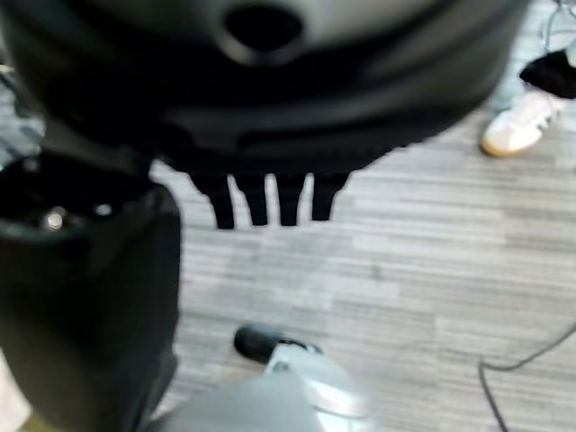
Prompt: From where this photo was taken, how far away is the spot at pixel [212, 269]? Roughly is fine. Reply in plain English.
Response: About 0.60 m.

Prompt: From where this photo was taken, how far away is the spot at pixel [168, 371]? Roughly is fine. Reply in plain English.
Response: About 0.09 m.

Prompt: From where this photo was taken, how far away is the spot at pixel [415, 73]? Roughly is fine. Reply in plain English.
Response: About 0.05 m.

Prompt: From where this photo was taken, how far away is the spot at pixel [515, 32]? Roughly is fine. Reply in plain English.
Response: About 0.05 m.

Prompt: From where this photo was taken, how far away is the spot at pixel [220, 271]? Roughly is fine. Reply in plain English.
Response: About 0.60 m.

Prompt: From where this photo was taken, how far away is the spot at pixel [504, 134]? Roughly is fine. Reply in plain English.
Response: About 0.60 m.

